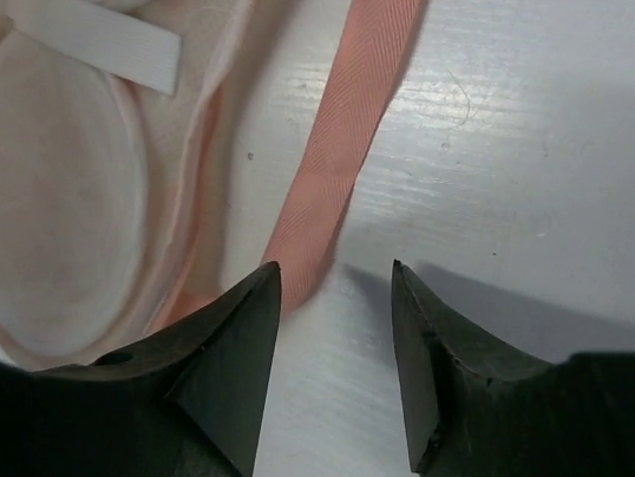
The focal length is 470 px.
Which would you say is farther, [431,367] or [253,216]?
[253,216]

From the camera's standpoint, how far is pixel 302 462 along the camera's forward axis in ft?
0.613

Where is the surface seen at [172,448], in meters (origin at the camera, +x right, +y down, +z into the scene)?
(-0.020, 0.029, 0.067)

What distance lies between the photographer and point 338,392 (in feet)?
0.571

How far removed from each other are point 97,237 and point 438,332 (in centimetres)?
17.1

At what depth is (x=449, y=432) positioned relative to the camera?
0.219 ft

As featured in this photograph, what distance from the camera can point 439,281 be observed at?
14.8 cm

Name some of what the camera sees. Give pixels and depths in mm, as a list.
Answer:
- table (554, 116): 125 mm

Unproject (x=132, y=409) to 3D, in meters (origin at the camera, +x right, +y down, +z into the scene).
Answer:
(-0.021, 0.019, 0.055)

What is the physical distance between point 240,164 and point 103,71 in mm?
74

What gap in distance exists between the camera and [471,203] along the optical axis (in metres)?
0.140

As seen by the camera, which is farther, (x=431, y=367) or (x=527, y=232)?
(x=527, y=232)

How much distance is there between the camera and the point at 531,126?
0.128m

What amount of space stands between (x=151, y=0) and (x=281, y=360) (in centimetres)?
15.0

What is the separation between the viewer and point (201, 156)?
0.193 metres

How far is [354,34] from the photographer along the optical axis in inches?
6.00

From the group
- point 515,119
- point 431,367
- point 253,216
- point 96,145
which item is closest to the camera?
point 431,367

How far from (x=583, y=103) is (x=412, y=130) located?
0.164 feet
